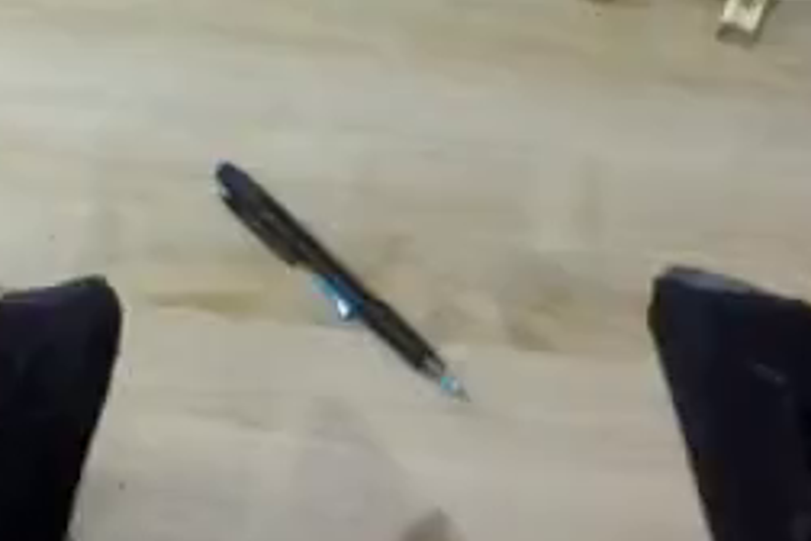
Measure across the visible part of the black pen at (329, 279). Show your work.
Real span ≈ 14.1 cm
Edges: (216, 174), (457, 397)
Span in pixels = √((457 - 216)² + (397 - 174)²) = 328 px
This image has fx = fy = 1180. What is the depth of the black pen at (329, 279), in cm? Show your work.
Depth = focal length · real span / span in pixels = 1180 · 14.1 / 328 = 50.7 cm
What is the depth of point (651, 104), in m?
0.518
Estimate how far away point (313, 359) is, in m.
0.481
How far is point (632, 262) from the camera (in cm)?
48.7
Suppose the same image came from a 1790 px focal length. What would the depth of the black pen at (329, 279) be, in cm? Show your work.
Depth = focal length · real span / span in pixels = 1790 · 14.1 / 328 = 76.9 cm
